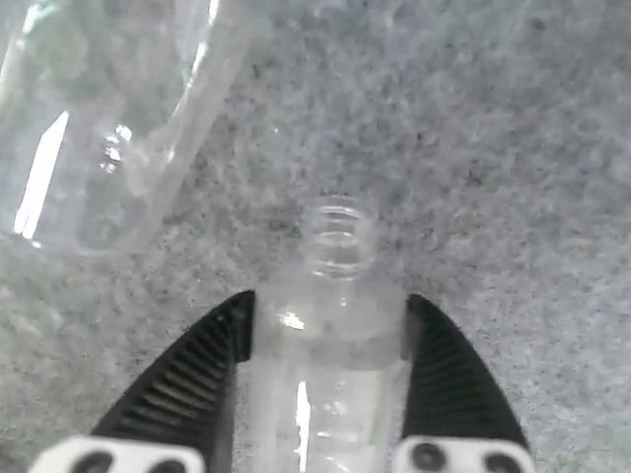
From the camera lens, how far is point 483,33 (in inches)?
4.27

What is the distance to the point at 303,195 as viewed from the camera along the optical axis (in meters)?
0.127

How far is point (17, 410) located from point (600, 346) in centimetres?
20.7

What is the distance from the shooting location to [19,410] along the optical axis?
164mm

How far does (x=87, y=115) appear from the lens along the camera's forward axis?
0.119m

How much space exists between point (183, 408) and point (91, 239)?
7.0 cm

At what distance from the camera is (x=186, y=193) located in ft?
0.418

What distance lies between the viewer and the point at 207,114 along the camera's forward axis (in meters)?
0.118

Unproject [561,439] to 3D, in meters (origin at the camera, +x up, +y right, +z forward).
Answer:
(-0.074, 0.087, 0.163)

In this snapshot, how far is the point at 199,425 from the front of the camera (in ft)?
0.282

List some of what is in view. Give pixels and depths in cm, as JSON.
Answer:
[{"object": "bottle", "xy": [333, 385], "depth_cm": 14.6}]

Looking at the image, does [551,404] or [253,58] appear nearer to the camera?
[253,58]

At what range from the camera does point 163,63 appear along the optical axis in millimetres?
113

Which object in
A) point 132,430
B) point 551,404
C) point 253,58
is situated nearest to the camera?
point 132,430

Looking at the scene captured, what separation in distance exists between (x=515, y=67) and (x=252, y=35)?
6.6cm

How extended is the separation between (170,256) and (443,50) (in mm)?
96

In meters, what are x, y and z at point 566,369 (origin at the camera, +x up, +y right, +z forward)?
(-0.044, 0.081, 0.150)

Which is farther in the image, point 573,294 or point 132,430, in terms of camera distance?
point 573,294
